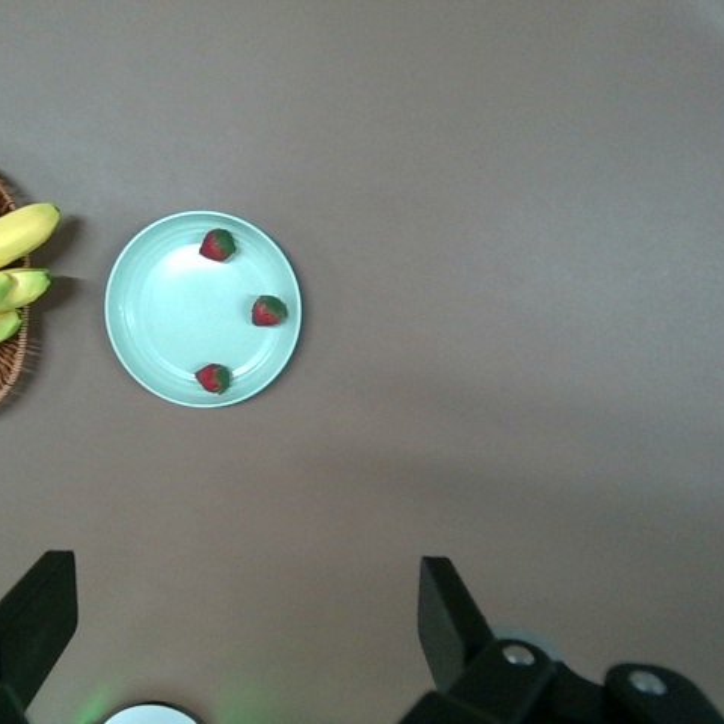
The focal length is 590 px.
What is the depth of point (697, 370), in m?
0.627
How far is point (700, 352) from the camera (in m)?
0.624
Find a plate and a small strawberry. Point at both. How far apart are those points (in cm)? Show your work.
Plate: at (178, 305), depth ≈ 61.2 cm
Small strawberry: at (217, 248), depth ≈ 57.7 cm
Gap across the image ≈ 6.9 cm
Depth gap = 61.2 - 57.7 = 3.5 cm
Total distance = √(gap across the image² + depth gap²) = √(6.9² + 3.5²) = 7.7 cm
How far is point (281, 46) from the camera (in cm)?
57.3
